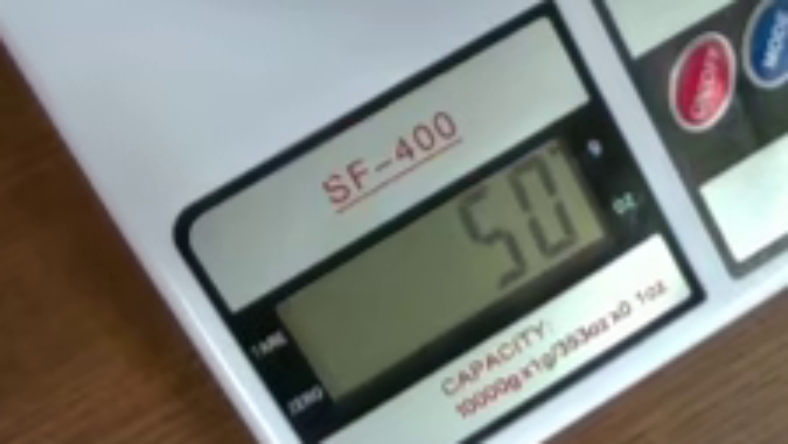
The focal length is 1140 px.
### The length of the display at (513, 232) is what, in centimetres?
About 5.1cm.

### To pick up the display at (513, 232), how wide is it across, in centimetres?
About 1.8cm.

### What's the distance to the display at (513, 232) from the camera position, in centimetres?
About 18.0cm.

